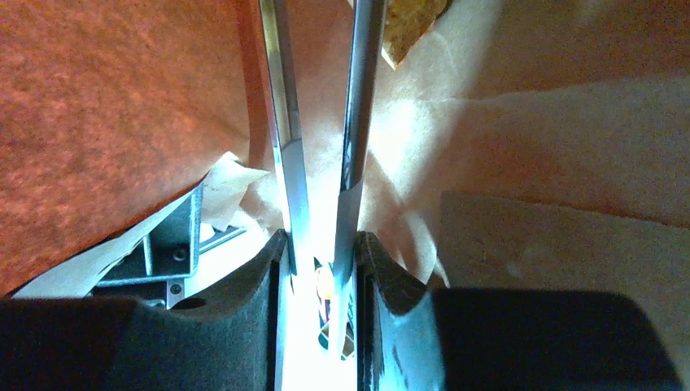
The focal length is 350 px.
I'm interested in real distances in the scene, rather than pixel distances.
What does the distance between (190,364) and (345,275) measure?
8.9 cm

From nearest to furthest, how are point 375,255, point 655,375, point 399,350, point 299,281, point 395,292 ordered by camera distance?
point 655,375 < point 399,350 < point 395,292 < point 375,255 < point 299,281

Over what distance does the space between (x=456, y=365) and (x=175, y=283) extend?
188mm

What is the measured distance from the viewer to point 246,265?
106mm

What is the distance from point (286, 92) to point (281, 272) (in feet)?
0.18

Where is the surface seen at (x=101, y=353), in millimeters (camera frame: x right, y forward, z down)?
(-22, 31, 14)

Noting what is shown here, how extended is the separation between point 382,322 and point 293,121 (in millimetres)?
71

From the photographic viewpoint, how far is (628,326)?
0.03 m

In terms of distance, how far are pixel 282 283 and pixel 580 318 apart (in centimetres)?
9.0

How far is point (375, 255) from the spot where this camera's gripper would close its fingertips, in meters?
0.04

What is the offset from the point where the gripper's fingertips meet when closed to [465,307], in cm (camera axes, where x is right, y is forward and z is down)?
(2.1, -11.2, -0.6)

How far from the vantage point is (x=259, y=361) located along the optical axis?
0.08 m

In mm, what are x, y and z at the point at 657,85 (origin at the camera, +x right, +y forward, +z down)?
(120, 134, -44)

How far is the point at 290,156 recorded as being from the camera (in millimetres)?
120

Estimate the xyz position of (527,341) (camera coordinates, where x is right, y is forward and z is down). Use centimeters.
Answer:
(1.7, 3.2, 1.3)

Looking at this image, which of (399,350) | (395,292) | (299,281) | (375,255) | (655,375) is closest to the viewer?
(655,375)

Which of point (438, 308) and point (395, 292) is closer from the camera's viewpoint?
point (438, 308)

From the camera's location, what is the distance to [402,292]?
0.08m

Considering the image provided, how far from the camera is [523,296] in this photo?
0.03 metres

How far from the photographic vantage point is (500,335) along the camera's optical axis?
0.107ft

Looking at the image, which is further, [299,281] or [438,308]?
[299,281]

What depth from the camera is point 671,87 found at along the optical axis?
0.13 m

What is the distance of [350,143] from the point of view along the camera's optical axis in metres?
0.12

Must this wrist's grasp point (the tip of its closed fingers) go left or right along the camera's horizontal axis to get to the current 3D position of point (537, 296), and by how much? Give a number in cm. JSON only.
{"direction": "right", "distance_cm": 2.7}

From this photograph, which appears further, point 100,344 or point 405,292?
point 405,292
